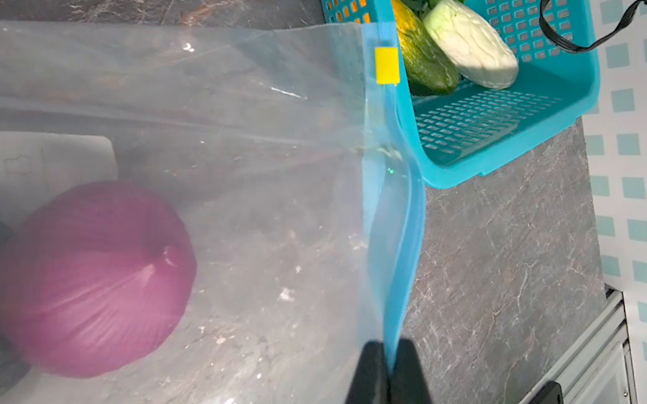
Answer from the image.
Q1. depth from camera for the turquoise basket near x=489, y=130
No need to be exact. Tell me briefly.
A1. 0.30 meters.

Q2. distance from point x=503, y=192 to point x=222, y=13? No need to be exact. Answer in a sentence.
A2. My estimate is 0.34 meters.

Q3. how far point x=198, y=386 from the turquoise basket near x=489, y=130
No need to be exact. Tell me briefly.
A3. Around 0.25 meters, point to point.

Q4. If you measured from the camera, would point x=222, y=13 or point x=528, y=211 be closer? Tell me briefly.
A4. Point x=222, y=13, by the look of it.

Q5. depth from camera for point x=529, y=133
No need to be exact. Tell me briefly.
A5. Depth: 0.29 meters.

